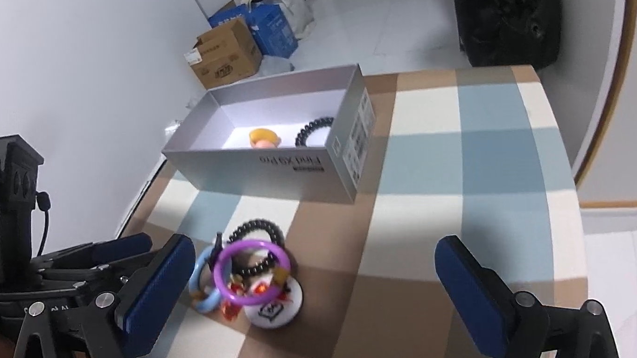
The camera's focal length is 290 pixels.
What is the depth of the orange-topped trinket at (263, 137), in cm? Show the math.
True span ≈ 3.2 cm
Edge pixels: (248, 137), (280, 137)
Apparent span = 280 - 248 = 32 px
Distance from the camera = focal length * true span / apparent span = 290 * 3.2 / 32 = 29.0 cm
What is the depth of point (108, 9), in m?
0.789
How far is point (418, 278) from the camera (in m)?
0.156
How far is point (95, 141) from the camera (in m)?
0.815
